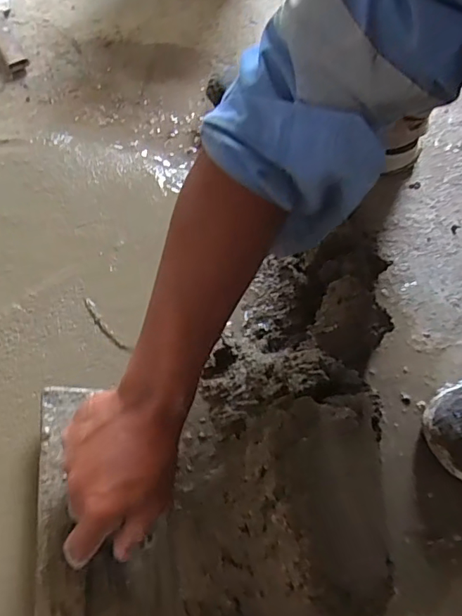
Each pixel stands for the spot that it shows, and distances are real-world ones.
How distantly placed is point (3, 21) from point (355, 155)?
2.331ft

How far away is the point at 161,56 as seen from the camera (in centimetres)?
74.6

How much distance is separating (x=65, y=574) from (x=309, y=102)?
0.400m

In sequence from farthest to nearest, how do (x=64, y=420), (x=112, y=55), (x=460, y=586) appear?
(x=112, y=55)
(x=460, y=586)
(x=64, y=420)

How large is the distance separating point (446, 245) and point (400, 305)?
105 millimetres

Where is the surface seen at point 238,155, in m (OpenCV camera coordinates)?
(0.003, -0.103, 0.336)

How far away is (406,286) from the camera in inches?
24.75

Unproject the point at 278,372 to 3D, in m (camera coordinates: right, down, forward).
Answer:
(0.040, 0.058, 0.483)

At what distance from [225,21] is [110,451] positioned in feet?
2.308

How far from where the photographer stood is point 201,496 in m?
0.453

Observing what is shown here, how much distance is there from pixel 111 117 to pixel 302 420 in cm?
51.5

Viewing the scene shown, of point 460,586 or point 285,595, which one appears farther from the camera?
point 460,586

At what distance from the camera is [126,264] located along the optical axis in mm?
561

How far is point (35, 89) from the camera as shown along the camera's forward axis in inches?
27.52

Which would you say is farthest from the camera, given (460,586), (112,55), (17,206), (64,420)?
(112,55)

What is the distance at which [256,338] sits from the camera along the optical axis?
0.543 m

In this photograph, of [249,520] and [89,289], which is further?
[89,289]

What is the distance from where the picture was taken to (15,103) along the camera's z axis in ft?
2.225

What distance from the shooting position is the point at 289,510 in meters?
0.353

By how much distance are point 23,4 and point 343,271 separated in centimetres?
68.9

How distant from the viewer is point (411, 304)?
62.0cm

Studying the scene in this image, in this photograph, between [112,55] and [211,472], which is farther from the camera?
[112,55]

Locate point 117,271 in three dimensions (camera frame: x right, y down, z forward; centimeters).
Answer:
(-13.1, -4.2, 55.5)
